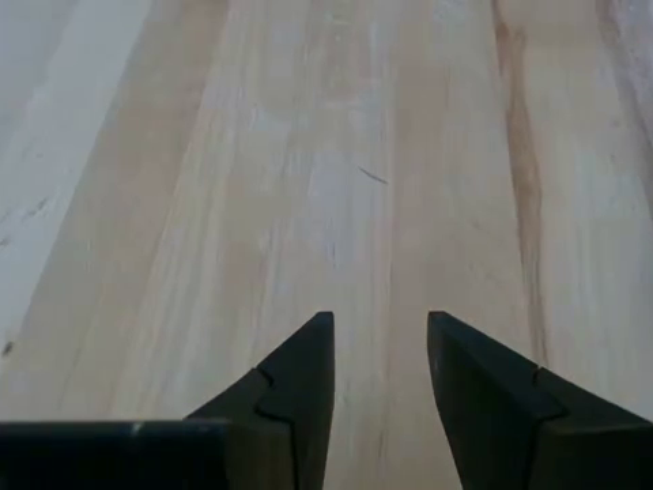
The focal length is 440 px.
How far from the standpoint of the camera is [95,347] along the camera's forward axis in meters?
0.162

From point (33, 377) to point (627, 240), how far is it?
0.220m

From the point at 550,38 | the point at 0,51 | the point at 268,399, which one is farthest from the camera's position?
the point at 0,51

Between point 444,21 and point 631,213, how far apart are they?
130mm

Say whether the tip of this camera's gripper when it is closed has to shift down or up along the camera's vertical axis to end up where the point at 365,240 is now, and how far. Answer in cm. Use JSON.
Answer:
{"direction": "up", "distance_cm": 2.2}

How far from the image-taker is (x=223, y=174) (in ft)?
0.631

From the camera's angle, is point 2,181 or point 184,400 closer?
point 184,400

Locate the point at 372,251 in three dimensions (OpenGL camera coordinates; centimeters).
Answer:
(1.7, -0.2, -16.6)

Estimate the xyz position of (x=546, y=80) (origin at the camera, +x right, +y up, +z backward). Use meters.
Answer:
(0.098, 0.073, -0.194)

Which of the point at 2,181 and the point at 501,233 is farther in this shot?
the point at 2,181

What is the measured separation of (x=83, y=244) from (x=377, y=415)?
0.449 feet

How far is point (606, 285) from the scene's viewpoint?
14.8 cm

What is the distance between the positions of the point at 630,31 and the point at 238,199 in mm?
197

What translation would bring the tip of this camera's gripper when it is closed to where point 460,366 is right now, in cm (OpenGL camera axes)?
(1.2, -0.3, 2.7)

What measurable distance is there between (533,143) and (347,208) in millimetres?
82

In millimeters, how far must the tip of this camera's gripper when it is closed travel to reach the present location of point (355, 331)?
45

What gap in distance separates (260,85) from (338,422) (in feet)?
0.520

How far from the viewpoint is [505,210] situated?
6.55 inches

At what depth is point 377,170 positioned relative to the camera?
0.183m

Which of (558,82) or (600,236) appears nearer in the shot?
(600,236)

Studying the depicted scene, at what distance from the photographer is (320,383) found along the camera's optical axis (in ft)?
0.253

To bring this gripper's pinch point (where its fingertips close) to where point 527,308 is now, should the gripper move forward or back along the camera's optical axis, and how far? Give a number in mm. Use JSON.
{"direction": "forward", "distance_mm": 39}

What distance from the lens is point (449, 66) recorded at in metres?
0.206

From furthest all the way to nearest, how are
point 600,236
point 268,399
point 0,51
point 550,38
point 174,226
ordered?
point 0,51 > point 550,38 > point 174,226 > point 600,236 > point 268,399

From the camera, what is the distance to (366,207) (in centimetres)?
17.5

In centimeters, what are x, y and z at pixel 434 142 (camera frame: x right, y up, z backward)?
(4.6, 4.3, -18.6)

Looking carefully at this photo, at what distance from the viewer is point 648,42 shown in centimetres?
19.7
